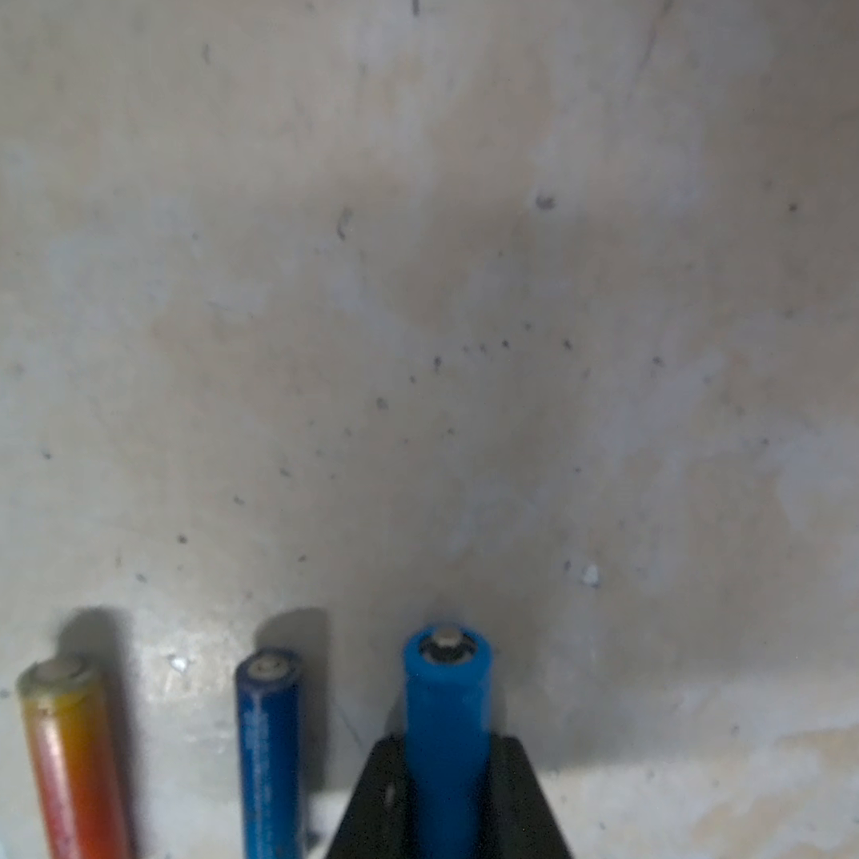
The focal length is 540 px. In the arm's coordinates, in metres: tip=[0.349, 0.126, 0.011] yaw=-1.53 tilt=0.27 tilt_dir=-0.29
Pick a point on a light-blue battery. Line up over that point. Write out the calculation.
Light-blue battery: at (444, 792)
Going straight down, the gripper lands at: (424, 772)
Gap right in the image ≈ 0.001 m
Gap up in the image ≈ 0.009 m, after correcting for the viewing angle (in raw pixels, the point is below the landing spot)
Image right, in the arm's axes = (cos(yaw), sin(yaw)) = (cos(-1.53), sin(-1.53)) = (0.041, -0.999)
Image up, in the arm's axes = (-sin(yaw), cos(yaw)) = (0.999, 0.041)
Move = gap right × image right + gap up × image up = 0.001 × (0.041, -0.999) + 0.009 × (0.999, 0.041) = (0.009, -0.001) m
Target = tip + move = (0.349, 0.126) + (0.009, -0.001) = (0.358, 0.125) m
Distance to move = √(0.009² + (-0.001)²) = 0.009 m
Lined up before moving (within 0.02 m)? 0.009 < 0.02, so yes
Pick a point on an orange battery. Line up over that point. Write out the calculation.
Orange battery: at (76, 792)
Going straight down, the gripper lands at: (424, 772)
Gap right in the image ≈ -0.053 m
Gap up in the image ≈ 0.008 m, after correcting for the viewing angle (in raw pixels, the point is below the landing spot)
Image right, in the arm's axes = (cos(yaw), sin(yaw)) = (cos(-1.53), sin(-1.53)) = (0.041, -0.999)
Image up, in the arm's axes = (-sin(yaw), cos(yaw)) = (0.999, 0.041)
Move = gap right × image right + gap up × image up = -0.053 × (0.041, -0.999) + 0.008 × (0.999, 0.041) = (0.006, 0.053) m
Target = tip + move = (0.349, 0.126) + (0.006, 0.053) = (0.355, 0.179) m
Distance to move = √(0.006² + 0.053²) = 0.053 m
Lined up before moving (within 0.02 m)? 0.053 ≥ 0.02, so no
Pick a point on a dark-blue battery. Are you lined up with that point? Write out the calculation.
Dark-blue battery: at (267, 784)
Going straight down, the gripper lands at: (424, 772)
Gap right in the image ≈ -0.025 m
Gap up in the image ≈ 0.008 m, after correcting for the viewing angle (in raw pixels, the point is below the landing spot)
Image right, in the arm's axes = (cos(yaw), sin(yaw)) = (cos(-1.53), sin(-1.53)) = (0.041, -0.999)
Image up, in the arm's axes = (-sin(yaw), cos(yaw)) = (0.999, 0.041)
Move = gap right × image right + gap up × image up = -0.025 × (0.041, -0.999) + 0.008 × (0.999, 0.041) = (0.007, 0.025) m
Target = tip + move = (0.349, 0.126) + (0.007, 0.025) = (0.356, 0.151) m
Distance to move = √(0.007² + 0.025²) = 0.026 m
Lined up (within 0.02 m)? 0.026 ≥ 0.02, so no
